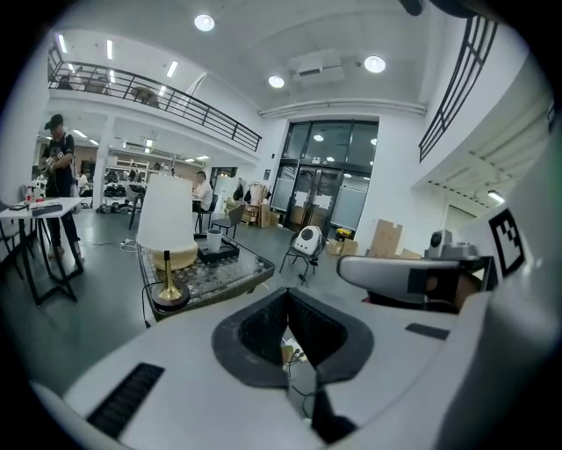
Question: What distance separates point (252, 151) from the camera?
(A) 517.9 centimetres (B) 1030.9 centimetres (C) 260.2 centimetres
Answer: (A) 517.9 centimetres

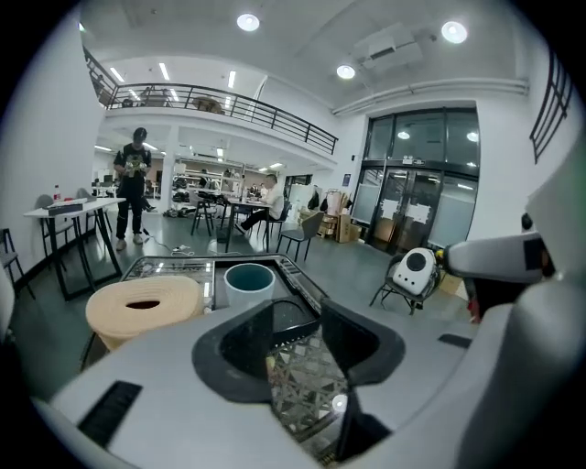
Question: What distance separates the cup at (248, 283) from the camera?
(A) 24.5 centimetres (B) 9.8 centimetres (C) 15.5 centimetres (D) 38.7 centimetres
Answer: (A) 24.5 centimetres

